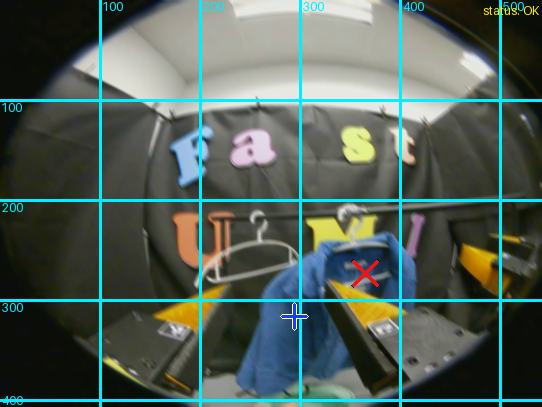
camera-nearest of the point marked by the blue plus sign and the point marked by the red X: the point marked by the blue plus sign
